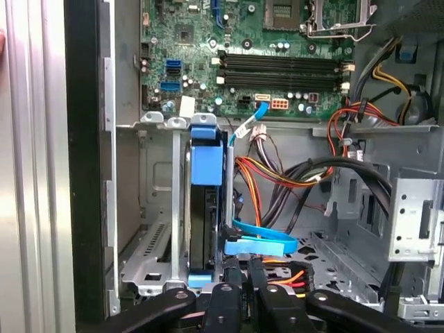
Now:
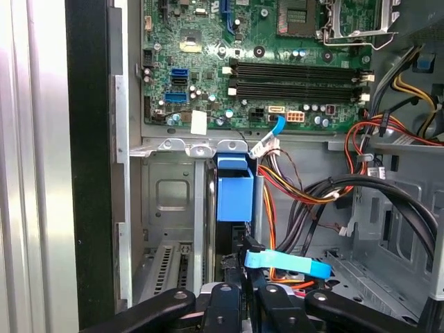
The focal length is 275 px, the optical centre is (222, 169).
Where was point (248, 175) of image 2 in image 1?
[218, 145]
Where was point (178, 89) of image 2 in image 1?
[173, 78]
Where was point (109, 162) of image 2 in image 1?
[98, 129]
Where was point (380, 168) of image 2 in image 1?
[358, 152]
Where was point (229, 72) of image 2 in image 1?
[218, 63]
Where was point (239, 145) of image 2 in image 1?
[209, 117]
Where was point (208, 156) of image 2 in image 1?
[183, 127]
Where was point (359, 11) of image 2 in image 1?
[341, 5]
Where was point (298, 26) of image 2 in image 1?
[283, 20]
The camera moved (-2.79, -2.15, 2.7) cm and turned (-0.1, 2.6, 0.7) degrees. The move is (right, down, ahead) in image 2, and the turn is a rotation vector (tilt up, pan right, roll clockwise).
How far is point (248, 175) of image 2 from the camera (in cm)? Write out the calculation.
Same point in image 1: (218, 145)
Lens distortion: small
Without the rotation = (218, 145) rotated by (0.1, -2.6, -0.7) degrees = (205, 145)
Disparity in x = 205 - 248 = -43 px
Pixels from centre = 205 - 222 = -17 px
Depth = (focal length · move right - pixels from centre · move ahead) / disparity = (275 · (-2.79) - (-17) · 2.7) / (-43) = (-767.25 - (-45.9)) / (-43) = -721.35 / (-43) = 16.8 cm
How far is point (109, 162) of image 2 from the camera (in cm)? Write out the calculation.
Same point in image 1: (98, 129)
Lens distortion: small
Without the rotation = (98, 129) rotated by (0.1, -2.6, -0.7) degrees = (82, 129)
Disparity in y = 129 - 162 = -33 px
Pixels from centre = 129 - 169 = -40 px
Depth = (focal length · move down - pixels from centre · move ahead) / disparity = (275 · (-2.15) - (-40) · 2.7) / (-33) = (-591.25 - (-108)) / (-33) = -483.25 / (-33) = 14.6 cm
